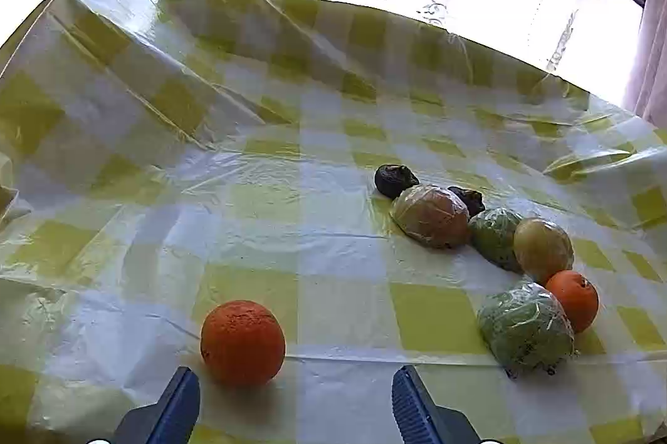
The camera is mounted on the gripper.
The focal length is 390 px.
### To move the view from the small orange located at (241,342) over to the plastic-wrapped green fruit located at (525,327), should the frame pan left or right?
right

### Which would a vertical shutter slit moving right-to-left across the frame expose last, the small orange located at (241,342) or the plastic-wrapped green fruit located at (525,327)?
the small orange

